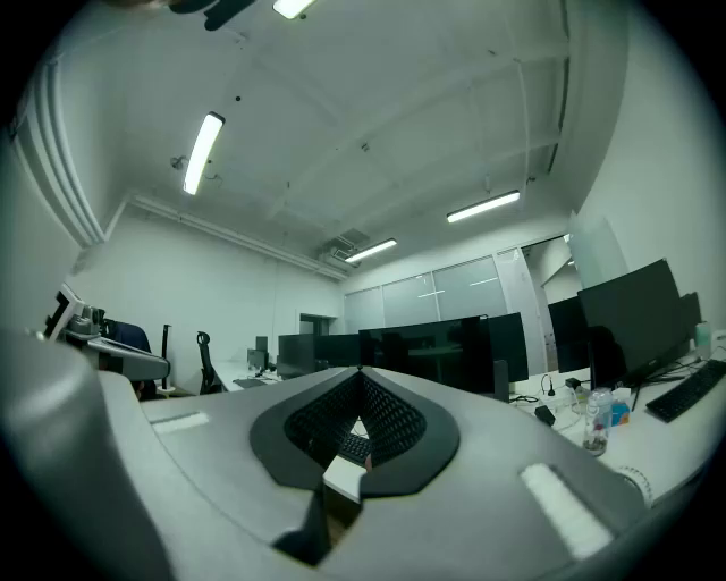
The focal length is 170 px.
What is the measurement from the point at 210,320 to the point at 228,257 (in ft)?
3.829

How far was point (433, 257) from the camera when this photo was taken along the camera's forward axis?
3.227m

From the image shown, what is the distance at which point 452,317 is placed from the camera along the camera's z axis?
109.87 inches

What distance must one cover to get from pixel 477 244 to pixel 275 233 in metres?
4.086

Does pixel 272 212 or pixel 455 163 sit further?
pixel 272 212

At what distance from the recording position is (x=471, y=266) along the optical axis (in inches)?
108.52

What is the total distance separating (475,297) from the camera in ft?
8.562

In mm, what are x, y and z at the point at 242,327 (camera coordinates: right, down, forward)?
(-2101, 730, 2553)

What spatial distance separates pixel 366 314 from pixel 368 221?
6.939 feet

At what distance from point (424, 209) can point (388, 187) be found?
3.347ft

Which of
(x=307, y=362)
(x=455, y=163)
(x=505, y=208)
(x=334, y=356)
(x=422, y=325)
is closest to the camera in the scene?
(x=422, y=325)

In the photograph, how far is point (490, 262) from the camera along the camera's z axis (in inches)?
100.53

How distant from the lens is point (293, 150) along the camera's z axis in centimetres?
179.7

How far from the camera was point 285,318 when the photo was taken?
3.259 m

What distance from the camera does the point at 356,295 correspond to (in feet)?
13.906

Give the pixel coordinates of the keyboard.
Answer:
[354, 446]

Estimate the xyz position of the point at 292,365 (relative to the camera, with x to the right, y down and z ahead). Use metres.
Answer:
(-0.563, 0.636, 1.215)

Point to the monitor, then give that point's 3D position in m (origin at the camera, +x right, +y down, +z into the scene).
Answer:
[442,346], at (0.311, 0.242, 0.617)

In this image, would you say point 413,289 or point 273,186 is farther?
point 413,289
